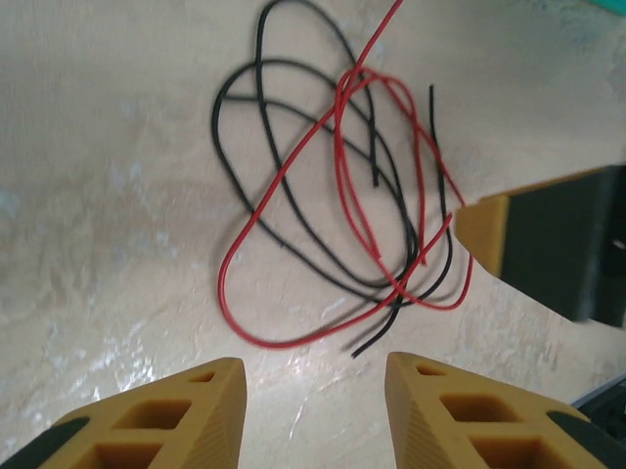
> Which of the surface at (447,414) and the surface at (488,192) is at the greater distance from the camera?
The surface at (488,192) lies farther out.
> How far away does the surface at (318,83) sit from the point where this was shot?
Depth: 22.3 cm.
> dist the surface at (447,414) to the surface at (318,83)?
Roughly 19.9 cm in a straight line.
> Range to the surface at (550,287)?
15.0 cm, roughly.
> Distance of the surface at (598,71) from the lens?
Close to 39.7 cm.
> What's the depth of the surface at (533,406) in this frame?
About 6.4 cm from the camera.
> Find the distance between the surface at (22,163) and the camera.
The depth is 15.2 cm.
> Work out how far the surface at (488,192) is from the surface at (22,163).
Around 29.8 cm, point to point.
